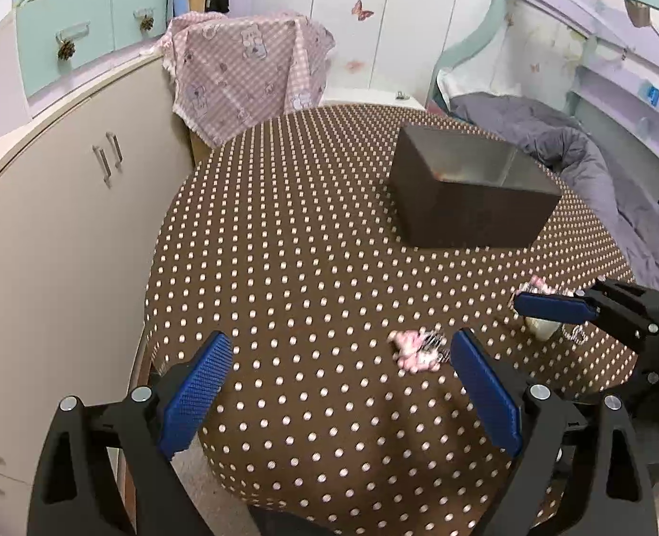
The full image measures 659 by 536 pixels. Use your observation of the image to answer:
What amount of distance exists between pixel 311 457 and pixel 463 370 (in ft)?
0.288

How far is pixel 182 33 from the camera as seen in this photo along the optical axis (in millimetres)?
653

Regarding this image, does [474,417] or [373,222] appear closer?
[474,417]

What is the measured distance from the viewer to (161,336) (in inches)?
6.36

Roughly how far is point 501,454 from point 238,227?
24.6 cm

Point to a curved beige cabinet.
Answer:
[54,196]

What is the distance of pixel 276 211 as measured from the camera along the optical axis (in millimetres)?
243

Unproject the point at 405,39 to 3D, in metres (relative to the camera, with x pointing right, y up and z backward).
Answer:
(0.416, 1.273, -1.242)

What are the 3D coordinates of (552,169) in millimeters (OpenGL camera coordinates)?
(979, 423, -971)

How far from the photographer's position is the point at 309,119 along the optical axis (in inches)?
14.65

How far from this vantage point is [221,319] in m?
0.174

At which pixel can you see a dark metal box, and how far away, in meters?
(473, 196), 0.189 meters

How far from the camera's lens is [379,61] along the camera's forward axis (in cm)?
135.7

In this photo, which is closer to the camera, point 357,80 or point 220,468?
point 220,468

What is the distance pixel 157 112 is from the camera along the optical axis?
0.725 m

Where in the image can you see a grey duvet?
(554, 134)

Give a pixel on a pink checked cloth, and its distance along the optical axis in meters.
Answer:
(249, 72), 0.799 meters

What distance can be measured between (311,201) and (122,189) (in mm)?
671

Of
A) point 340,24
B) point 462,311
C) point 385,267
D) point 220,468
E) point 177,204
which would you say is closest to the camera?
point 220,468

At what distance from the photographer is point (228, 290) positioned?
0.619 ft

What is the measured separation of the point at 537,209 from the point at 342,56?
1.596m

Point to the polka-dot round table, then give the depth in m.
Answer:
(292, 244), 0.220 m
